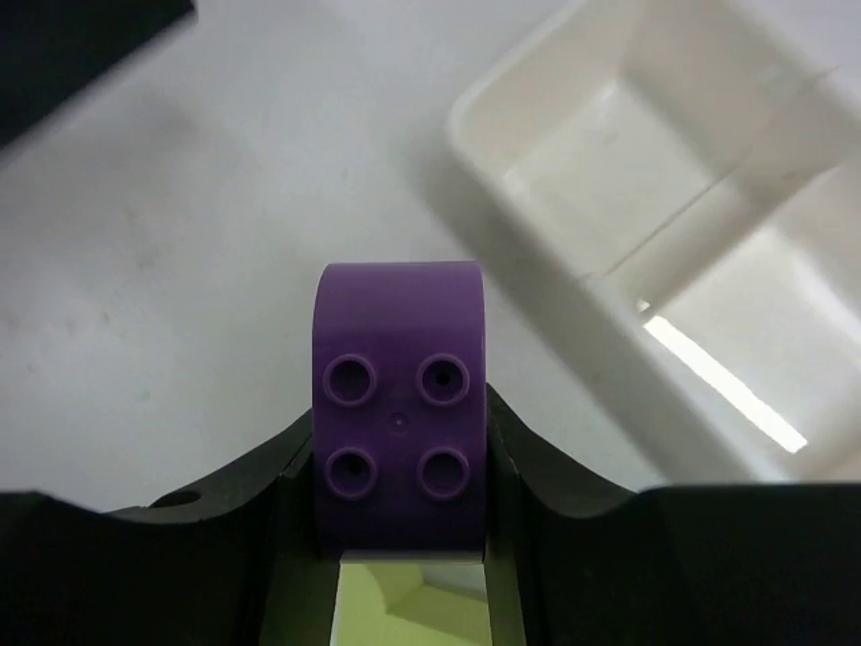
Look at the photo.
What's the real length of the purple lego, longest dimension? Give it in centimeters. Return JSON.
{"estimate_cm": 5.6}
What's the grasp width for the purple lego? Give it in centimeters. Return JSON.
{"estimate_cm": 3.1}
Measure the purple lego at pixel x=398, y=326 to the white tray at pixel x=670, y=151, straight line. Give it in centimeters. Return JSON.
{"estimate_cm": 17.5}
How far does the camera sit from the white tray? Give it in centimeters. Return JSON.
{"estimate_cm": 21.8}
